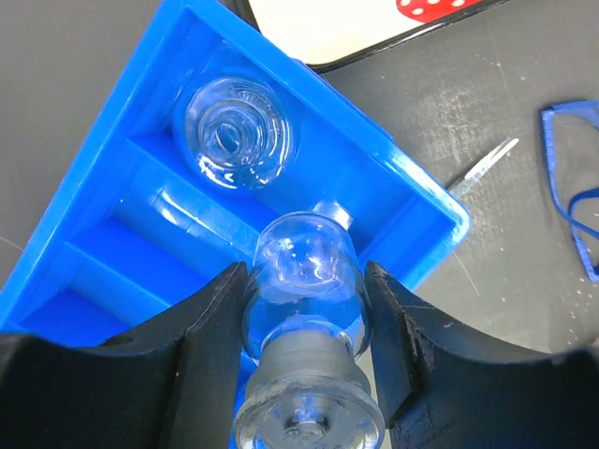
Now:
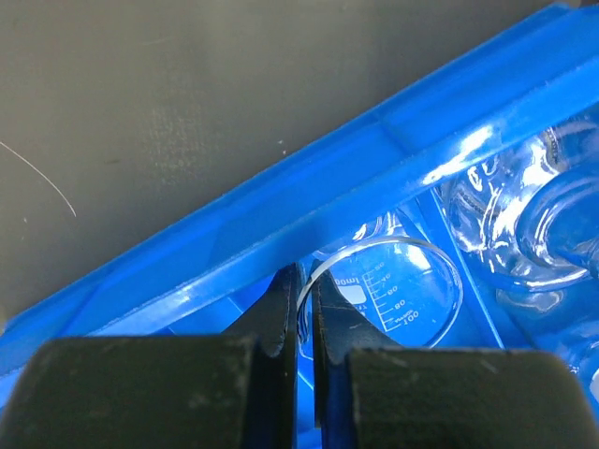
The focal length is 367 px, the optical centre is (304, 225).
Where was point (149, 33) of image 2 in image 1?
[32, 143]
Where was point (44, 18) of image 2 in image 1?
out of view
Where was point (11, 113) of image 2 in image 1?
out of view
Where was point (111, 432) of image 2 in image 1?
on the gripper
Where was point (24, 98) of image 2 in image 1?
out of view
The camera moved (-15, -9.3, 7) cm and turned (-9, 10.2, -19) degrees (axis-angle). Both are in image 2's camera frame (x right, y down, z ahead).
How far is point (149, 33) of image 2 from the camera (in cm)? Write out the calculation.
Same point in image 1: (32, 143)
Lens distortion: small
Without the rotation = (32, 143) rotated by (9, -10.2, 19) degrees = (-47, -60)
Parallax in x = -47 - 149 = -196 px
Pixels from centre = -47 - 304 = -351 px
Depth = (focal length · move right - pixels from centre · move ahead) / parallax = (367 · (-15) - (-351) · 7) / (-196) = (-5505 - (-2457)) / (-196) = -3048 / (-196) = 15.6 cm
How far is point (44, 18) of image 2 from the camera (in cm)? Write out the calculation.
Same point in image 1: out of view, so can't triangulate
Depth ≈ 14.9 cm
